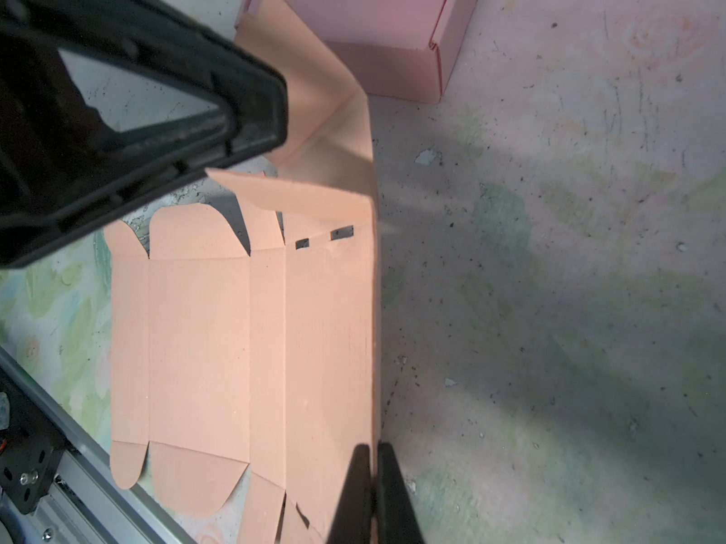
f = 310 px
What is the distance between the camera and the paper box at [218, 339]? -> 21.8 cm.
What is the distance between the camera and pixel [129, 198]? -> 8.3 cm.
What is the distance between the camera and pixel [77, 517]? -> 26.7 cm.
What is the distance between the camera and pixel [282, 440]? -> 17.4 cm.
What is the distance between the camera and pixel [208, 171]? -> 8.5 cm.
